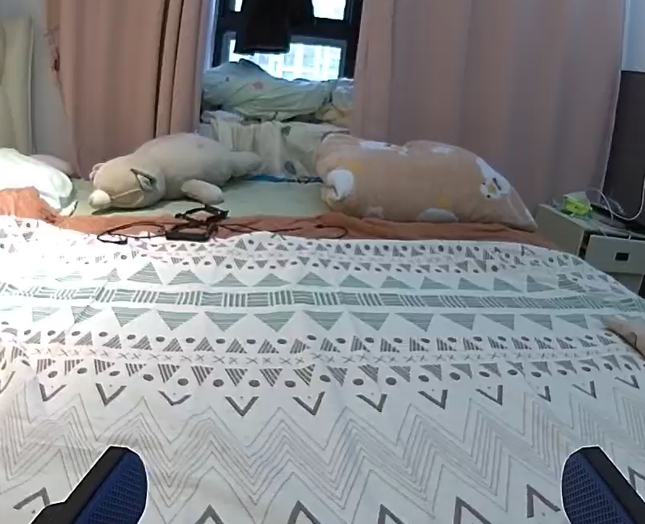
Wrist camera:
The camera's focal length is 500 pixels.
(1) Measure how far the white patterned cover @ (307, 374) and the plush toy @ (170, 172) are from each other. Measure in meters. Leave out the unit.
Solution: 1.10
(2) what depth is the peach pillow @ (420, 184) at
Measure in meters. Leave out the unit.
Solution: 1.47
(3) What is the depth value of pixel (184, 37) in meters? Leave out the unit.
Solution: 1.73
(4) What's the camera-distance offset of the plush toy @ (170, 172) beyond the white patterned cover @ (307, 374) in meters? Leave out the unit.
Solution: 0.90
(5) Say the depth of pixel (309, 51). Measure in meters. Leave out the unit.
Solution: 2.79
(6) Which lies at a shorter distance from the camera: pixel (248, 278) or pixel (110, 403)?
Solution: pixel (110, 403)
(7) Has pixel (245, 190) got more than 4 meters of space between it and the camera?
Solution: no
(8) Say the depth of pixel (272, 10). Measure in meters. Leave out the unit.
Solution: 2.13
